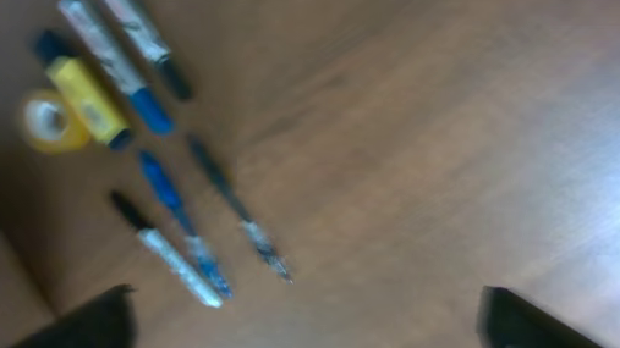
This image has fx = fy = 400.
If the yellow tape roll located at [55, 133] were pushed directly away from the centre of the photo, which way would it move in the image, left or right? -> Left
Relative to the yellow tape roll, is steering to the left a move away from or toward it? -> Toward
